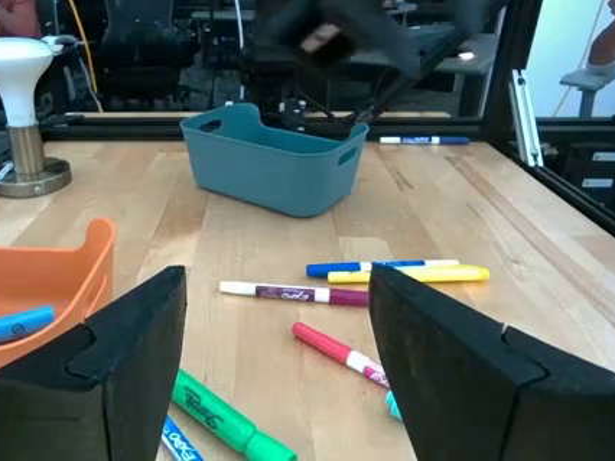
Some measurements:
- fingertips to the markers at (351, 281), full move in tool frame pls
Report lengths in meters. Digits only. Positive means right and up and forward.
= +0.085, -0.142, +0.258
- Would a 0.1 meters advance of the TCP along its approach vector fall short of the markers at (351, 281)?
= Yes
